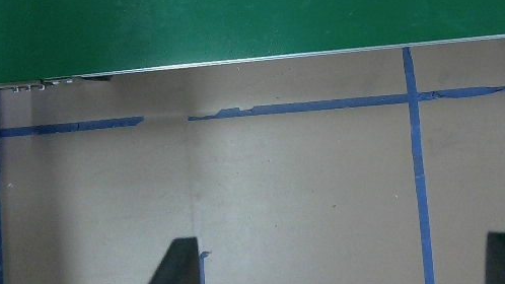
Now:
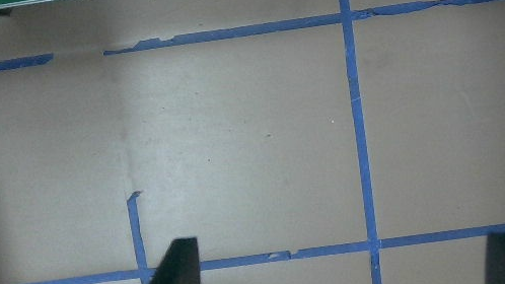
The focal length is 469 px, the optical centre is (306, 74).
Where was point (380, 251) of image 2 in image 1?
out of view
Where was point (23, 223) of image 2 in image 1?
[97, 275]
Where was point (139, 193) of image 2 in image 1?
[207, 253]
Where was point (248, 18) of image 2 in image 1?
[322, 94]
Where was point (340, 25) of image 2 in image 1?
[406, 105]
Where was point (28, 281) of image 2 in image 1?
out of view
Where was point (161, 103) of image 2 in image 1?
[236, 169]
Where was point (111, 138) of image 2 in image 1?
[186, 198]
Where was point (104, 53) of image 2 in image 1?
[189, 118]
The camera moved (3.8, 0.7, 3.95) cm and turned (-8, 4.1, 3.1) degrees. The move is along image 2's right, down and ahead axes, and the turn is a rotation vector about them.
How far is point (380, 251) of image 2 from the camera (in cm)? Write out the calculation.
Match in image 1: out of view, so can't triangulate
Depth by eye ≈ 49.9 cm
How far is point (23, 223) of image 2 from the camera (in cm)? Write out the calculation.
Match in image 1: (97, 275)
Lens distortion: small
With the camera's turn undone = (97, 275) rotated by (8, -4.1, -3.1) degrees = (77, 218)
Parallax in x = 77 - 23 = 54 px
Pixels from centre = 77 - 306 = -229 px
Depth = (focal length * move right - pixels from centre * move ahead) / parallax = (469 * 3.8 - (-229) * 3.95) / 54 = (1782.2 - (-904.55)) / 54 = 2686.75 / 54 = 49.8 cm
